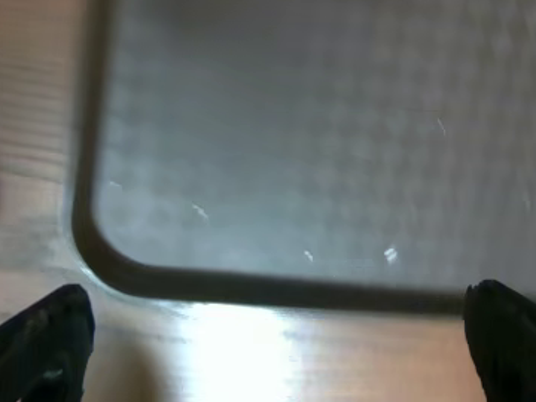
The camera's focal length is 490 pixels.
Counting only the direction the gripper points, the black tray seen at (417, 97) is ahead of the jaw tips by nineteen centimetres.
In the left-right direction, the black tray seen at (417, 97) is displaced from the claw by eight centimetres to the right.
